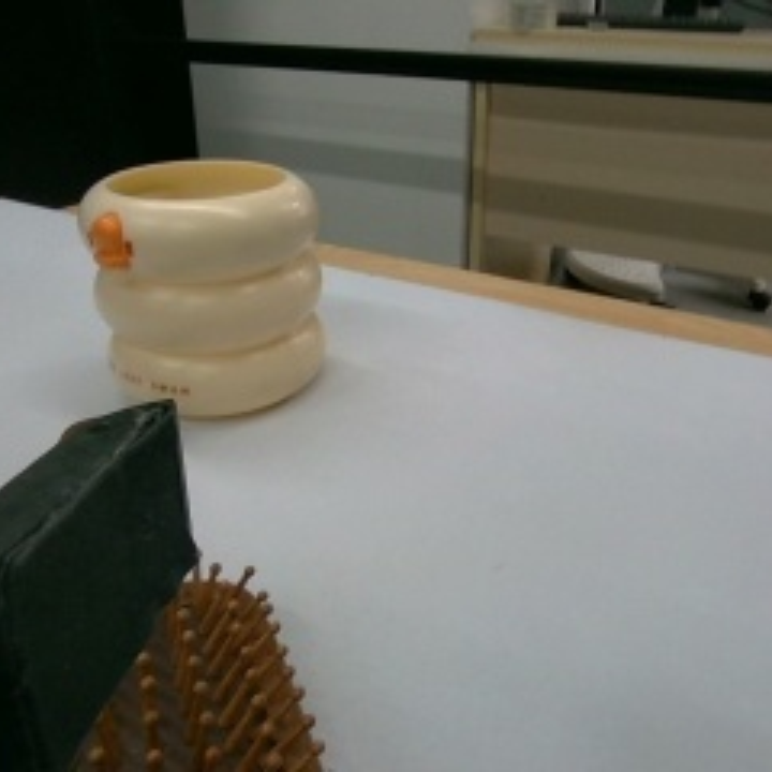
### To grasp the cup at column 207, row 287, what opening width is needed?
9.6 cm.

